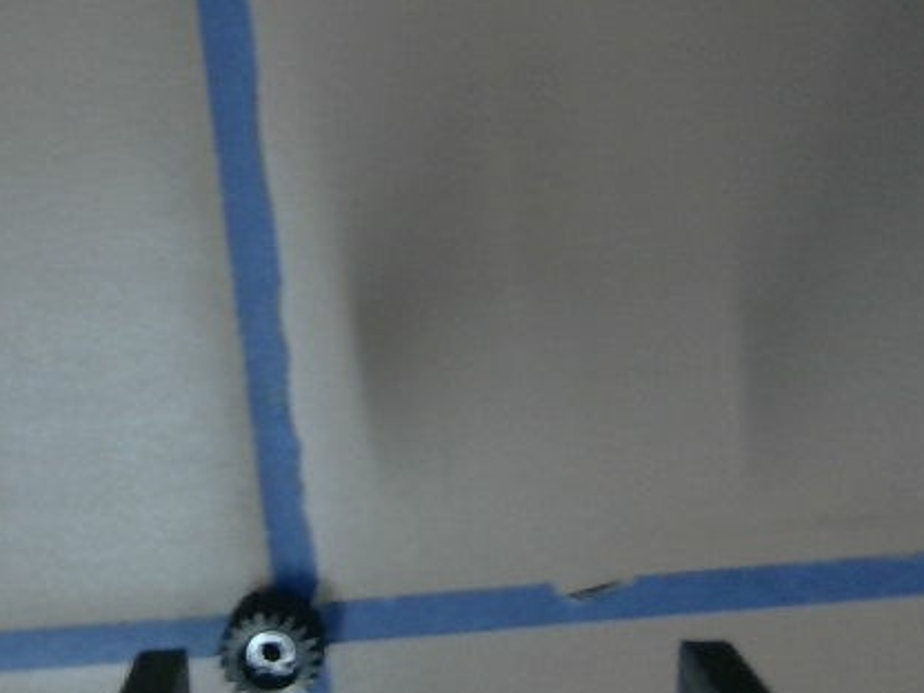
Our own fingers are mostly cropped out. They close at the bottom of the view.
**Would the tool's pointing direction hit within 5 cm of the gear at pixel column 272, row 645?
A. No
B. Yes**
B

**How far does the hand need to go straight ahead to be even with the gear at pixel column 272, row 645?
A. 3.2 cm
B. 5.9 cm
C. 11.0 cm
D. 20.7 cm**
B

